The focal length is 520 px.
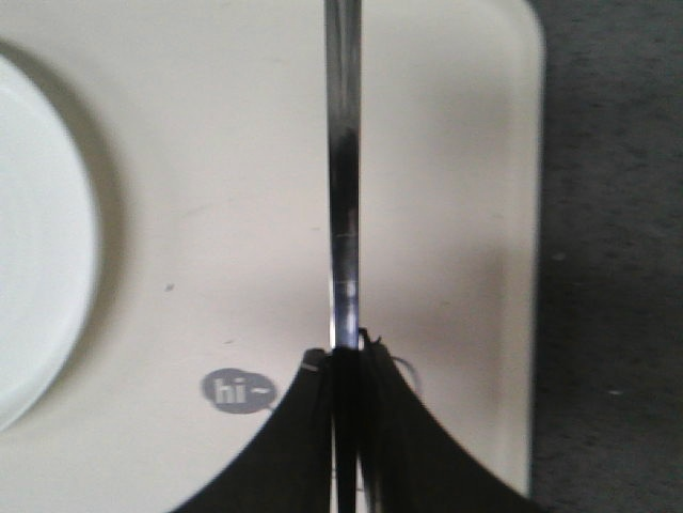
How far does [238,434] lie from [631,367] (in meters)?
0.16

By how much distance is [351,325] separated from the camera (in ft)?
0.36

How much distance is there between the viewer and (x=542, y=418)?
0.21m

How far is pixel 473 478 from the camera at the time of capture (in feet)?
0.22

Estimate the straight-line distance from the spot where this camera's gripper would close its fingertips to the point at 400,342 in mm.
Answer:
98

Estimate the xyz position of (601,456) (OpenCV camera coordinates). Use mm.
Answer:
(101, 82, 204)

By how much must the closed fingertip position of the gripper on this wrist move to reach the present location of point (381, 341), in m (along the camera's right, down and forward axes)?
(0.014, 0.007, 0.095)

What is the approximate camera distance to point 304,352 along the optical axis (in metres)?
0.21

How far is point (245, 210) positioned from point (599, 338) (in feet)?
0.49

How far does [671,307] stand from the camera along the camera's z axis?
0.20 metres

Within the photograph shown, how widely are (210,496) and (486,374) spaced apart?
162 millimetres

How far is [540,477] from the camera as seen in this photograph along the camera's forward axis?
206 millimetres

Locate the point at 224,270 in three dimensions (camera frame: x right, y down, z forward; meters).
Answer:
(-0.047, 0.011, 0.219)

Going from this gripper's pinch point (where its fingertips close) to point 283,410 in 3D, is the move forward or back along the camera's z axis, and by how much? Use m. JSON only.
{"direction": "back", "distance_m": 0.030}

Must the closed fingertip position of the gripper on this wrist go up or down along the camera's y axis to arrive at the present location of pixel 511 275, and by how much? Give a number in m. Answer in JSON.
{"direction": "up", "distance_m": 0.020}

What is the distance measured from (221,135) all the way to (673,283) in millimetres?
190

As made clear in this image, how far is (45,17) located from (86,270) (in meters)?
0.11

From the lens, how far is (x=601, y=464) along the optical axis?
204 millimetres

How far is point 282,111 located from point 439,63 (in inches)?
2.65

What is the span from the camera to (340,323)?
0.359 ft

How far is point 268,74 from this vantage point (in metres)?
0.22

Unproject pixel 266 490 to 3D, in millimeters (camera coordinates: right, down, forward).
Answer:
(-9, 31, 66)
